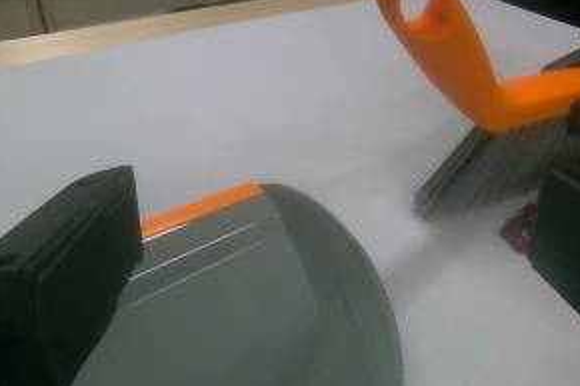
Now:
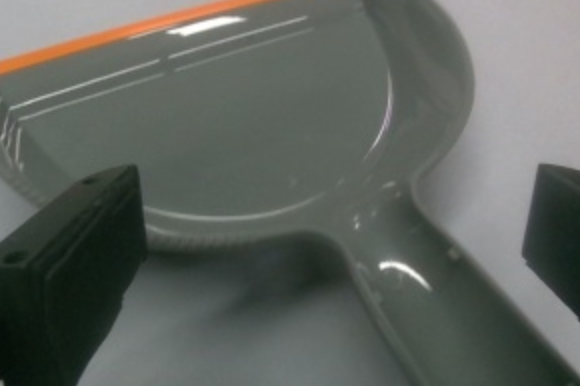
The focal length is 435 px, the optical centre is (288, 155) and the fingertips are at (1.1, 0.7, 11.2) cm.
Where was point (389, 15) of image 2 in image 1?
[304, 228]
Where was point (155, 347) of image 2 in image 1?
out of view
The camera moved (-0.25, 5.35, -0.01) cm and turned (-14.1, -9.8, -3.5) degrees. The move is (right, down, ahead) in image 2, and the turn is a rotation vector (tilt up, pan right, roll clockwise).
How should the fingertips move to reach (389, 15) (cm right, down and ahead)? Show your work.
Match in image 1: (304, 228)
Lens distortion: small
Corrected for the turn = (304, 228) rotated by (14.1, 9.8, 3.5) degrees = (378, 124)
Disparity in y = 124 - 15 = 109 px
Pixels from centre = 124 - 155 = -31 px
Depth = (focal length × move down - pixels from centre × move ahead) / disparity = (435 × 5.35 - (-31) × (-0.01)) / 109 = (2327.25 - 0.31) / 109 = 2326.94 / 109 = 21.3 cm
Right of the camera = (x - centre x) × depth / focal length = (389 - 288) × 21.3 / 435 = 4.9 cm
Down from the camera = (y - centre y) × depth / focal length = (15 - 155) × 21.3 / 435 = -6.9 cm
Offset = (right, down, depth) - fingertips = (4.9, -6.9, 21.3) - (1.1, 0.7, 11.2) = (3.8, -7.6, 10.1) cm
Would the fingertips close on that exact spot? no
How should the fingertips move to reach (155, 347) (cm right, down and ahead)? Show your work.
Match in image 1: out of view, so can't triangulate
Estimated depth ≈ 12.2 cm
Right of the camera = (x - centre x) × depth / focal length = (155 - 288) × 12.2 / 435 = -3.7 cm
Down from the camera = (y - centre y) × depth / focal length = (347 - 155) × 12.2 / 435 = 5.4 cm
Offset = (right, down, depth) - fingertips = (-3.7, 5.4, 12.2) - (1.1, 0.7, 11.2) = (-4.8, 4.7, 1.0) cm
Would the fingertips close on that exact spot? no
